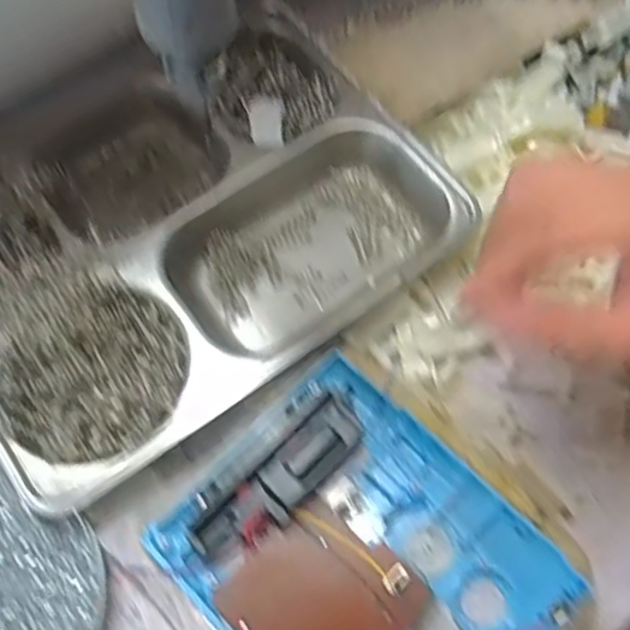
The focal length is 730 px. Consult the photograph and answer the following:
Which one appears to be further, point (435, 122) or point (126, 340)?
point (435, 122)

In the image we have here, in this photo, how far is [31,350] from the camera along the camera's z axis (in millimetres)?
373

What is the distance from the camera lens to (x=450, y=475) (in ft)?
1.171

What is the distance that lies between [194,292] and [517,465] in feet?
0.662

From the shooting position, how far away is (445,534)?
0.351 metres

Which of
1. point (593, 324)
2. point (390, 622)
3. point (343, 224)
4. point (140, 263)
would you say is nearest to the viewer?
point (593, 324)

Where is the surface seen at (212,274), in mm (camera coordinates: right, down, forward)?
(-60, -24, 430)

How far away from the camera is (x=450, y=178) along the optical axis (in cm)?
42.1

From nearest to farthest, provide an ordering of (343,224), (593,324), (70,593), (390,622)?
1. (593,324)
2. (390,622)
3. (70,593)
4. (343,224)

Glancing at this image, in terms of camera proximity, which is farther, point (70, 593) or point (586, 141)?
point (586, 141)

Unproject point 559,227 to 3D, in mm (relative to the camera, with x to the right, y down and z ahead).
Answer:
(93, -33, 277)

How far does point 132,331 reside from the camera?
0.386 metres

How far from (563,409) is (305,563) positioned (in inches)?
6.63

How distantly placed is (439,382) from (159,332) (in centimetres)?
15.4

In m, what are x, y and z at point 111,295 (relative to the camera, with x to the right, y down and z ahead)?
(-0.107, -0.010, 0.388)

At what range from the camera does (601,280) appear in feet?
0.889

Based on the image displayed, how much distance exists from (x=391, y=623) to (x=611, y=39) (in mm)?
389

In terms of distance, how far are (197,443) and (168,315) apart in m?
0.071

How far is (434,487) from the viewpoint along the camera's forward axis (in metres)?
0.357

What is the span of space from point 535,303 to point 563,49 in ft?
0.843

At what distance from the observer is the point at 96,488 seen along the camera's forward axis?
0.352 m

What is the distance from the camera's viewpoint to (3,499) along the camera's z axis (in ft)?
1.226

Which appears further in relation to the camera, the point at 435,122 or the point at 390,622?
the point at 435,122
